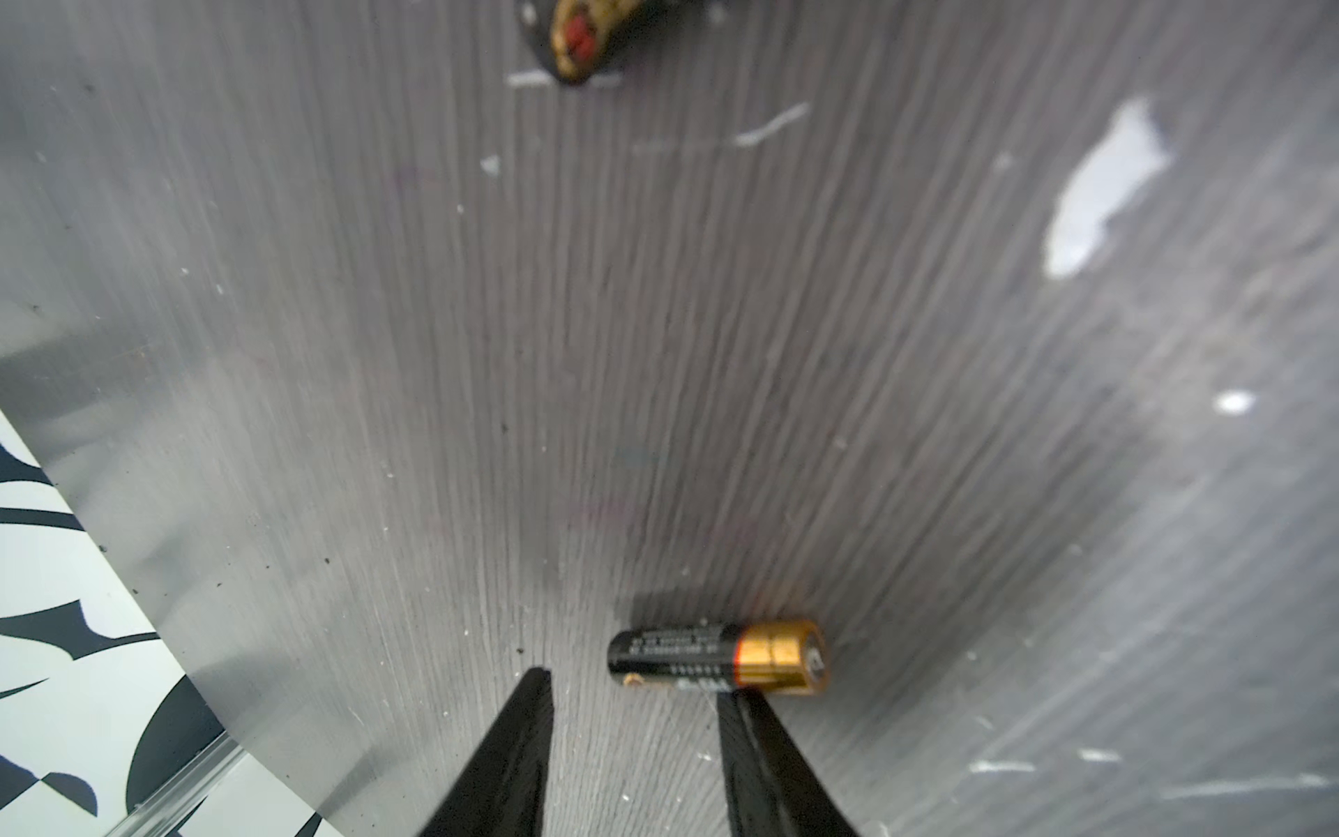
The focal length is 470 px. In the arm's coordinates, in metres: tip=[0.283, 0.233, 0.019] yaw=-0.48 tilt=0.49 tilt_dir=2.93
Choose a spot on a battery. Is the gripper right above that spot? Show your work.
Battery: at (769, 655)
Where the gripper would land: (636, 686)
Gap right in the picture ≈ 0.023 m
Gap up in the picture ≈ 0.023 m
Picture right, in the arm's axes = (cos(yaw), sin(yaw)) = (cos(-0.48), sin(-0.48)) = (0.887, -0.462)
Picture up, in the arm's axes = (-sin(yaw), cos(yaw)) = (0.462, 0.887)
Move = gap right * picture right + gap up * picture up = 0.023 * (0.887, -0.462) + 0.023 * (0.462, 0.887) = (0.031, 0.010) m
Target = tip + move = (0.283, 0.233) + (0.031, 0.010) = (0.314, 0.243) m
Length of the move = sqrt(0.031^2 + 0.010^2) = 0.033 m
Lined up (within 0.02 m)? 0.033 >= 0.02, so no
